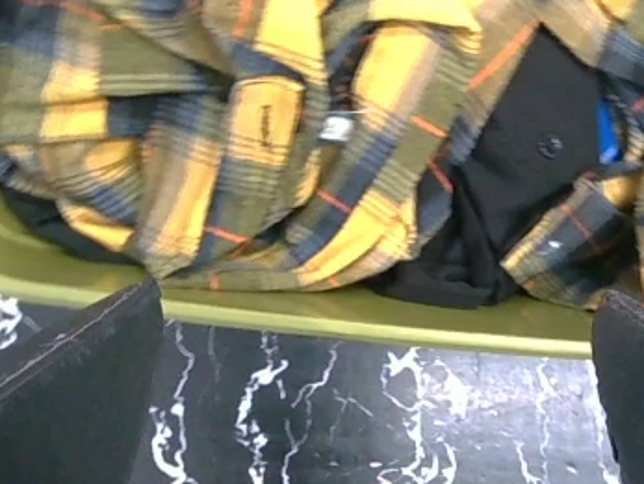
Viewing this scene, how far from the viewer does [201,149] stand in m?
0.31

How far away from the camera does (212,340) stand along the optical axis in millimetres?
449

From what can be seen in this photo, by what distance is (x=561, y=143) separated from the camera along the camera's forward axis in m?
0.32

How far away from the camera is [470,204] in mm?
324

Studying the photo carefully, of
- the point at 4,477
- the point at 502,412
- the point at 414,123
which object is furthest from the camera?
the point at 502,412

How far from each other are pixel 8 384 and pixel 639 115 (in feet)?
1.01

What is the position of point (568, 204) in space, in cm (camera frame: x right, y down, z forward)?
(11.1, -1.7, 31.9)

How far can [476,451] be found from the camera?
446 mm

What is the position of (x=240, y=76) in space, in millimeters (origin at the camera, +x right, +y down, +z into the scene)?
(-31, -64, 281)

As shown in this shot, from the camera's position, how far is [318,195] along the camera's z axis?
31.5cm

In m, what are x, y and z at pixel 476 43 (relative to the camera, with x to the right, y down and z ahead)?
(0.062, -0.080, 0.285)

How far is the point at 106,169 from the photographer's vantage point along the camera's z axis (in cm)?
33.2

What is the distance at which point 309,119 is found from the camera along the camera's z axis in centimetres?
29.6

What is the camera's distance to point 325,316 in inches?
11.10

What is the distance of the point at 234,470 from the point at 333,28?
0.932 ft

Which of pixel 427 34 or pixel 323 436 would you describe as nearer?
pixel 427 34

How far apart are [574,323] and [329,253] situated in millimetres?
109

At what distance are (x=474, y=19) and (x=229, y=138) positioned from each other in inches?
4.41

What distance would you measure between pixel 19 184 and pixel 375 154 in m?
0.16

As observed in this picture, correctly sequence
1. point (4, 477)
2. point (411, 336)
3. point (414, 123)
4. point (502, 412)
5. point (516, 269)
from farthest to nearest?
1. point (502, 412)
2. point (516, 269)
3. point (414, 123)
4. point (411, 336)
5. point (4, 477)

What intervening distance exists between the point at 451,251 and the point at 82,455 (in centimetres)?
23.7

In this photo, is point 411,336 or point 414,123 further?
point 414,123

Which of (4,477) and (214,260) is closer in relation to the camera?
(4,477)
